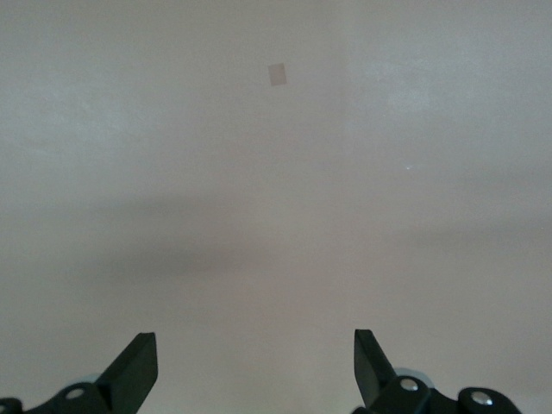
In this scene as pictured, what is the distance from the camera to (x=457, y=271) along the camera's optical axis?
0.554m

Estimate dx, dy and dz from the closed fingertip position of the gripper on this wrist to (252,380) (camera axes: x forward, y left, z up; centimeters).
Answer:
(44.3, 3.8, -24.8)

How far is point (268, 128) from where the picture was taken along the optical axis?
0.509 meters

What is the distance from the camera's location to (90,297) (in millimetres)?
575

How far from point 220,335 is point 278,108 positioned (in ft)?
1.300

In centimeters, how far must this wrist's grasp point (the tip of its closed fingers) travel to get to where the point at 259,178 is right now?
37.9

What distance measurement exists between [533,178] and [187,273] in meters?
0.576

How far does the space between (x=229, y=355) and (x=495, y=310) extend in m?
0.469

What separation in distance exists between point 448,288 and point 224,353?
40.3 cm

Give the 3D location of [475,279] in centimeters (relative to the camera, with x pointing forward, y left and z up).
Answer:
(55.6, -33.1, -11.5)

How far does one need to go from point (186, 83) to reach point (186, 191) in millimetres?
164

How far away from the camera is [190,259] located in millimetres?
557

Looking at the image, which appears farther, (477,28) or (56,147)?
(56,147)

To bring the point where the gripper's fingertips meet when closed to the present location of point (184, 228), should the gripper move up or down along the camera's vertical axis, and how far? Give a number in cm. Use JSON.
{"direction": "up", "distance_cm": 3.4}

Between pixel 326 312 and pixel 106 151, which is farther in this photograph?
pixel 326 312

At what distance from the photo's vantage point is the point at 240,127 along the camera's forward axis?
20.04 inches

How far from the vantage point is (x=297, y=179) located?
0.525 meters

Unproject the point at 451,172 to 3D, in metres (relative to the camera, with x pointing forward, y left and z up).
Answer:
(0.519, -0.270, 0.060)

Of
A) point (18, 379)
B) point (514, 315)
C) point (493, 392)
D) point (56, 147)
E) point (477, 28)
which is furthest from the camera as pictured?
point (18, 379)

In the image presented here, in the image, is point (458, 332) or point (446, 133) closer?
point (446, 133)

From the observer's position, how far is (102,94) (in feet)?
1.645

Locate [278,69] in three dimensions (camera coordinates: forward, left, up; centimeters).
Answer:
(49.0, 0.1, 20.8)

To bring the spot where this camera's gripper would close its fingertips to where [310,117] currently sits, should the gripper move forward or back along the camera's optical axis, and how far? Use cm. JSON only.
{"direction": "forward", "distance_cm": 34.0}

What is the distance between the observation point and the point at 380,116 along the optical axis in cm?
50.2

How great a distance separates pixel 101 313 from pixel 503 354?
2.339 feet

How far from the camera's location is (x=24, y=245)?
21.86 inches

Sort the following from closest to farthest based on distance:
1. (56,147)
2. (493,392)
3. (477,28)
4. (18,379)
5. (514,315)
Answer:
(493,392) < (477,28) < (56,147) < (514,315) < (18,379)
